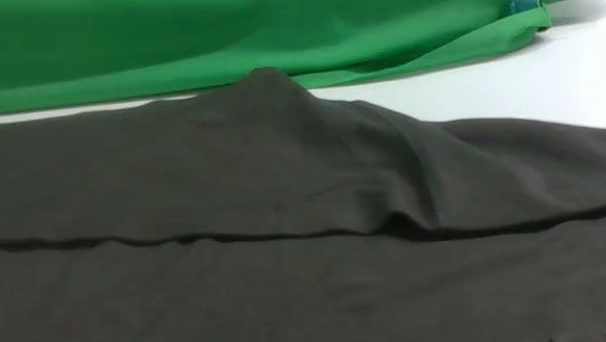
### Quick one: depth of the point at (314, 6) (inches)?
25.8

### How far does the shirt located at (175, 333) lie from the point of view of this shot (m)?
0.406

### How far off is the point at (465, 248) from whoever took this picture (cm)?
43.8

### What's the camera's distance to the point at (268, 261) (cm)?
44.5

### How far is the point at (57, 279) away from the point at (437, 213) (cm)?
18.8

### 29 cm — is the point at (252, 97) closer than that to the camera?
no

